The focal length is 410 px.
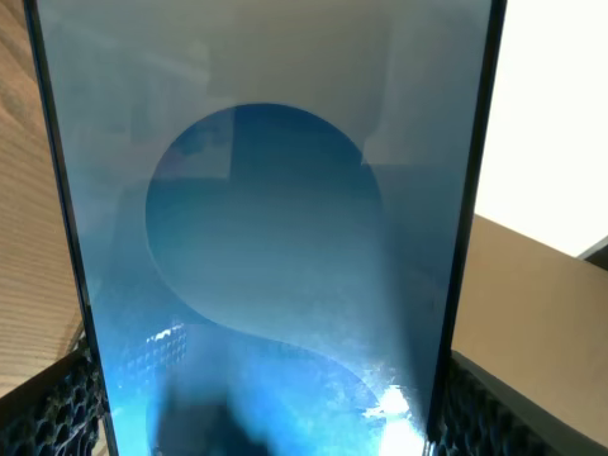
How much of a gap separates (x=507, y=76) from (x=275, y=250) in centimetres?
51.7

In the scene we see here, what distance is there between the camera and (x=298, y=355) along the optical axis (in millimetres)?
85

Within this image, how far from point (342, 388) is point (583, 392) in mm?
792

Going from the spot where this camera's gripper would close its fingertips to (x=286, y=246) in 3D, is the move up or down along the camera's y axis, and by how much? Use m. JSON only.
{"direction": "up", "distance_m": 0.030}

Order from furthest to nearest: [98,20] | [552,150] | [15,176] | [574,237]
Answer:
[574,237]
[552,150]
[15,176]
[98,20]

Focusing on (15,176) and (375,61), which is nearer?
(375,61)

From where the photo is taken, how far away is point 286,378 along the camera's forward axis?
0.09 metres

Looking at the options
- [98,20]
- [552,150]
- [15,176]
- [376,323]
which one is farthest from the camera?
[552,150]

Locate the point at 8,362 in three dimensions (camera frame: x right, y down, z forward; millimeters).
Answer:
(-206, 94, 267)

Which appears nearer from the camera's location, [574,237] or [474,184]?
[474,184]

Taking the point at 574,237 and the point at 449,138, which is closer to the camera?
the point at 449,138

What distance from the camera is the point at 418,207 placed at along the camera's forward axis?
75 millimetres

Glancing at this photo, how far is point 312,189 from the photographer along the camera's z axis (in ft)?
0.24

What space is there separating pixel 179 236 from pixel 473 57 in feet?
0.19

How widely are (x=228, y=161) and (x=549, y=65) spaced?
492 mm

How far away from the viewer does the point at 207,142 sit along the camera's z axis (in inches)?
2.75

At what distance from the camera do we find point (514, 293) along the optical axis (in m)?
0.79

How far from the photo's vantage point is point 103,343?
83mm

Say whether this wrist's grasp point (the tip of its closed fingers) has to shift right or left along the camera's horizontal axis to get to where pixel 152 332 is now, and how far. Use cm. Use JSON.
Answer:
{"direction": "left", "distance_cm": 2.2}

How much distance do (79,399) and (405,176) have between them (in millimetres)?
76

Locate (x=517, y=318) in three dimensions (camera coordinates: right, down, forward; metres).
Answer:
(0.381, 0.163, 0.769)

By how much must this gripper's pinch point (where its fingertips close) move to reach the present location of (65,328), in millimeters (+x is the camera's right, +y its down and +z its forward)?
(-173, 43, 203)

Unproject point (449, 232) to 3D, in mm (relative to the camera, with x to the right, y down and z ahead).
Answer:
(26, 1, 76)

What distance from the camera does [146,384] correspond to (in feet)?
0.29

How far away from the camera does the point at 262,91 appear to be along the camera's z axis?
0.07 meters

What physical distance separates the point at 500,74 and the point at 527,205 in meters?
0.31

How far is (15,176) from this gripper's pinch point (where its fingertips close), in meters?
0.20
